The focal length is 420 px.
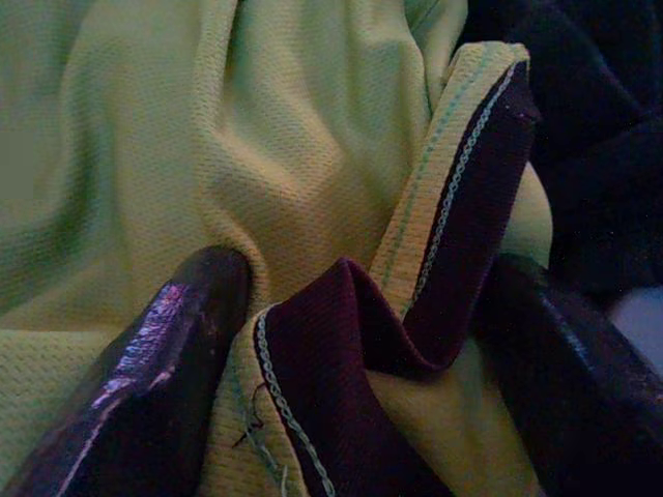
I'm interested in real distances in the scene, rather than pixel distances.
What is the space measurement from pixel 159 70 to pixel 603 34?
11.3cm

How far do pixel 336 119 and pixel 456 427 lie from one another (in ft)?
0.246

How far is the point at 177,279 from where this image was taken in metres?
0.078

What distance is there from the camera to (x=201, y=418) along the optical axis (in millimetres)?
70

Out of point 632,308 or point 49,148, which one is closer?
point 632,308

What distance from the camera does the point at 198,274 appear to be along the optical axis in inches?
3.16

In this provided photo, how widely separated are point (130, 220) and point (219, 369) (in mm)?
48

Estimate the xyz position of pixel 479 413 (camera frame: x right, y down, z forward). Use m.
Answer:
(0.029, 0.033, 0.083)

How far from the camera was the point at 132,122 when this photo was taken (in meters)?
0.108

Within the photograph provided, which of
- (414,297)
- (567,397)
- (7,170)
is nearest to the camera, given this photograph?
(567,397)

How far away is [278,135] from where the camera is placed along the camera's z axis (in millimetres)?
101

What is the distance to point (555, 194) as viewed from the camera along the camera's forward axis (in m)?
0.094

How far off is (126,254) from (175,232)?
0.014 m

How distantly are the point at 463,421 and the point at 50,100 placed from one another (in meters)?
0.138

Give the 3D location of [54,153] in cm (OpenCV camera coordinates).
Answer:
(-7.7, -2.6, 11.4)

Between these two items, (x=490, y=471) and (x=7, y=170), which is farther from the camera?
(x=7, y=170)

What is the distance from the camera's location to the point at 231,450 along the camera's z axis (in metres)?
0.071

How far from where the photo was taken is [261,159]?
9.7cm

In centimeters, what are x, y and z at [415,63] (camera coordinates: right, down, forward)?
(2.1, -4.7, 10.8)

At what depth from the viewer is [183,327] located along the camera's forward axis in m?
0.068

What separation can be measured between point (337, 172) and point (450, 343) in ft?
0.154

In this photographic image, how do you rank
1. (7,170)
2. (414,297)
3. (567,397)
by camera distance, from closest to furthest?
(567,397)
(414,297)
(7,170)
